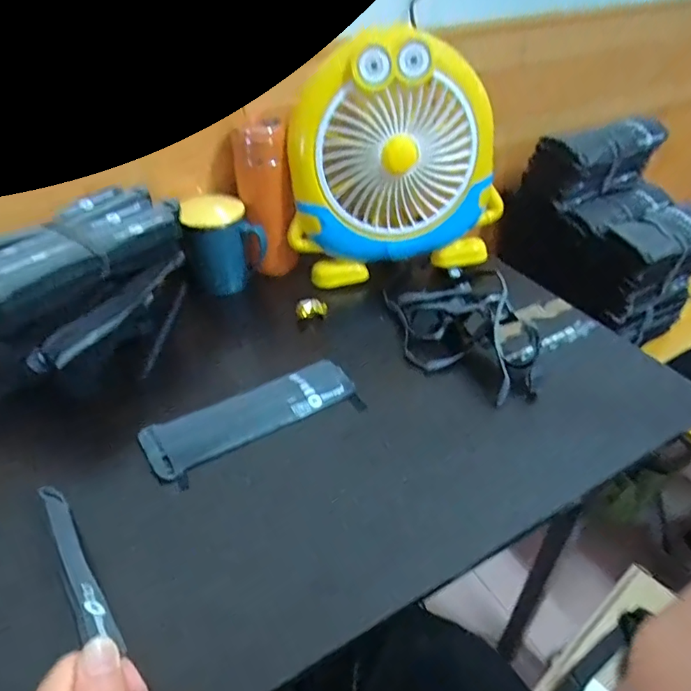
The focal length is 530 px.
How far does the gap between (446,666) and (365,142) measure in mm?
535

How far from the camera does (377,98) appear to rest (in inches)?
22.03

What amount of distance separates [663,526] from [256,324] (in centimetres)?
88.3

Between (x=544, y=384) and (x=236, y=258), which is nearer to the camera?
(x=544, y=384)

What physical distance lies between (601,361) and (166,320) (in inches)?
19.04

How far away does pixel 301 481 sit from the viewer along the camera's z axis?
0.530 meters

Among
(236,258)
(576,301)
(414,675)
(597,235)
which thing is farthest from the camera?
(576,301)

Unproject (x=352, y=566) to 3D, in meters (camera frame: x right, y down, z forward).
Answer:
(0.006, 0.216, 0.515)

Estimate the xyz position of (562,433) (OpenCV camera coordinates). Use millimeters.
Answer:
(215, 87, 520)

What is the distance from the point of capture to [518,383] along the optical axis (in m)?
0.524

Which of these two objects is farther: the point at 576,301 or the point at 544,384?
the point at 576,301

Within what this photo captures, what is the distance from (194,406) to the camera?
0.603 metres

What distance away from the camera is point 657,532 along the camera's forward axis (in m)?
1.015

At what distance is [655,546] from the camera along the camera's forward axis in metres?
1.017

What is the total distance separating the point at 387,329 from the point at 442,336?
66 mm

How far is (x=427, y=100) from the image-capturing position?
0.560 meters

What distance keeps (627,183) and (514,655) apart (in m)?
0.889

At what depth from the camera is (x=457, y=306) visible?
1.892ft

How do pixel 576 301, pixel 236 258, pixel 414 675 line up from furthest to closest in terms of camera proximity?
1. pixel 576 301
2. pixel 236 258
3. pixel 414 675

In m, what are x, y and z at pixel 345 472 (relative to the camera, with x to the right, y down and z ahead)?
(0.000, 0.126, 0.524)

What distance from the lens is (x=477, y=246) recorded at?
66.3cm

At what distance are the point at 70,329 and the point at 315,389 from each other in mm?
230

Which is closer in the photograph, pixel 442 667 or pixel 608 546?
pixel 442 667
